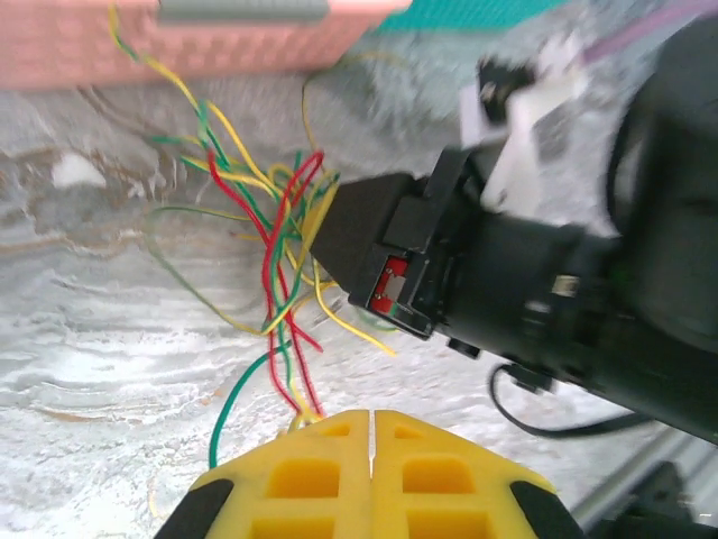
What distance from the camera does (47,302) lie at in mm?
193

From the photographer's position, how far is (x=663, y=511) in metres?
0.392

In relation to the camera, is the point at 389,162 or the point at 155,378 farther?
the point at 389,162

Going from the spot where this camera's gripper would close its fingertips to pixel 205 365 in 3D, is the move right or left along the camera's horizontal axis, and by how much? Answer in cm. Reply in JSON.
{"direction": "left", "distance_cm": 8.2}

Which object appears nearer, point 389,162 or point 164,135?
point 164,135

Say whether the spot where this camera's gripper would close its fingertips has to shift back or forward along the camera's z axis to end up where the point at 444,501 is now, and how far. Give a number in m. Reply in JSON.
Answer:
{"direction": "back", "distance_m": 0.034}

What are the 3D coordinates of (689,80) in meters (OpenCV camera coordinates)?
(0.063, -0.037, 0.085)

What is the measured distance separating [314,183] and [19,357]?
17.4cm

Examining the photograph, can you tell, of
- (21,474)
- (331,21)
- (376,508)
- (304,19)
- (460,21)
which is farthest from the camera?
(460,21)

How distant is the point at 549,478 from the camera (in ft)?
1.095

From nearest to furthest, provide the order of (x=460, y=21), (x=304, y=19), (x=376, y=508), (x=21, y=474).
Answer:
(x=376, y=508) < (x=21, y=474) < (x=304, y=19) < (x=460, y=21)

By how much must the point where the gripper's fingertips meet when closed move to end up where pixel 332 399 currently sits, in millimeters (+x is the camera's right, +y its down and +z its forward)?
(-20, 40, 162)

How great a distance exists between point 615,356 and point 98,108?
0.253 m

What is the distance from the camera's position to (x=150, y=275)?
21.7 cm

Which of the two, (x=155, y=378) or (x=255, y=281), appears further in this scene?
(x=255, y=281)

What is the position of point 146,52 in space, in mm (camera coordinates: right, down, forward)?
(-99, -99, 198)

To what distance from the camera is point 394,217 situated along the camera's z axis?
16.0 cm

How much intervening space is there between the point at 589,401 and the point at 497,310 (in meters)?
0.285

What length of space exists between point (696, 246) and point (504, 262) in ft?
0.236

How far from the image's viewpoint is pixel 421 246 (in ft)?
0.491

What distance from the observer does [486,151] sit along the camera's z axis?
0.175m

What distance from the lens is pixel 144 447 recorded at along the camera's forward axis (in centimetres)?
20.1

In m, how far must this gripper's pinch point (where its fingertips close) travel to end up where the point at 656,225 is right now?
0.076

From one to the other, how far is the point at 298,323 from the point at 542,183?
0.919 feet

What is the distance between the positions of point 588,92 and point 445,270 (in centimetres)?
44.6

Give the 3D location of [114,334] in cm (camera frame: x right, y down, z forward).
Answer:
(-11.7, 3.0, 20.4)

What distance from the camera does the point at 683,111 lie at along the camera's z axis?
3.16 inches
